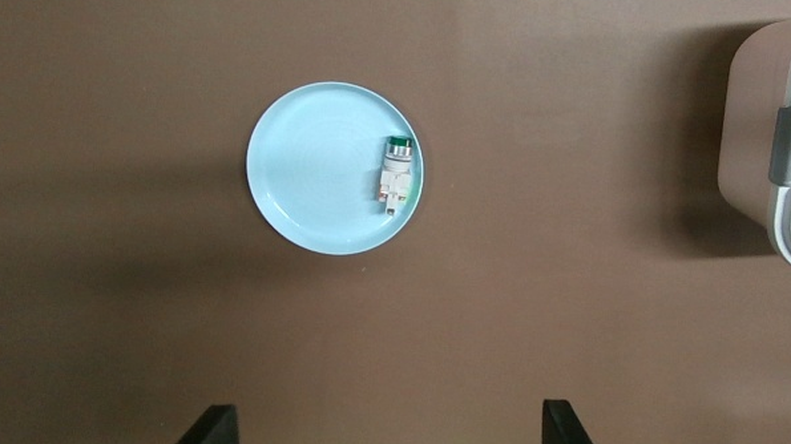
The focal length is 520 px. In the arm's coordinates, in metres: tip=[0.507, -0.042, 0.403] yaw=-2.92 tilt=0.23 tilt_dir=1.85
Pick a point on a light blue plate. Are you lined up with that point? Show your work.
Light blue plate: pixel (317, 148)
Where the gripper would land: (409, 165)
Gap right in the image ≈ -0.099 m
Gap up in the image ≈ 0.016 m
Image right, in the arm's axes = (cos(yaw), sin(yaw)) = (cos(-2.92), sin(-2.92)) = (-0.976, -0.220)
Image up, in the arm's axes = (-sin(yaw), cos(yaw)) = (0.220, -0.976)
Move = gap right × image right + gap up × image up = -0.099 × (-0.976, -0.220) + 0.016 × (0.220, -0.976) = (0.100, 0.006) m
Goal = tip + move = (0.507, -0.042) + (0.100, 0.006) = (0.607, -0.036) m
Distance to move = √(0.100² + 0.006²) = 0.100 m
Lined up (within 0.02 m)? 0.100 ≥ 0.02, so no
